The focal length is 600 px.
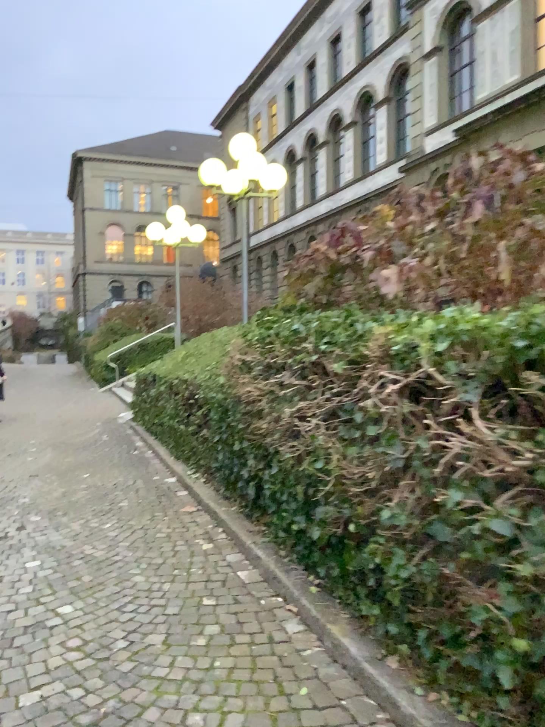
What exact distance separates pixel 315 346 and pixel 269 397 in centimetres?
66

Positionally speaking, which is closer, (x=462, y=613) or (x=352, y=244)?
(x=462, y=613)

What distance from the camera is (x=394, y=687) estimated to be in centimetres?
235

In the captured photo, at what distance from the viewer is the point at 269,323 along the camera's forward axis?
14.3 ft

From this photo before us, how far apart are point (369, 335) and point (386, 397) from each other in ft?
1.61

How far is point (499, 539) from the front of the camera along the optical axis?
79.2 inches

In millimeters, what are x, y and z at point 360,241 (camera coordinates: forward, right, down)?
(3875, 575, -736)

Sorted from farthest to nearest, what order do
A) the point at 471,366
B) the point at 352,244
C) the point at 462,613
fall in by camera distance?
the point at 352,244 > the point at 471,366 > the point at 462,613

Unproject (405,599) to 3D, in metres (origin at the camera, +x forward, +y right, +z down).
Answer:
(2.57, 0.58, 1.04)

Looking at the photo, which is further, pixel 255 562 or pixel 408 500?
pixel 255 562

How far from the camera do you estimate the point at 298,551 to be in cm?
354

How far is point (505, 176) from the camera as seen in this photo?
143 inches

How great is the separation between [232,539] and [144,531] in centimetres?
73

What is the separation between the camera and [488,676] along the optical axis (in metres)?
2.04

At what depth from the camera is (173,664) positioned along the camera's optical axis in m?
2.67

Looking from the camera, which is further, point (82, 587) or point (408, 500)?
point (82, 587)

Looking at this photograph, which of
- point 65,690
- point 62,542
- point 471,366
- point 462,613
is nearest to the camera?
point 462,613

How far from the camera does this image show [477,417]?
7.68ft

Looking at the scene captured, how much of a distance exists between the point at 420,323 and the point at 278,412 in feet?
5.22

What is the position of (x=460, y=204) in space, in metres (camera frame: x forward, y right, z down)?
(3.55, 1.11, -0.89)

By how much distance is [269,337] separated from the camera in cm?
420

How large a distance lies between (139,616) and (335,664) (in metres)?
1.09

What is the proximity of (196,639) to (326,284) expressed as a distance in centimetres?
255
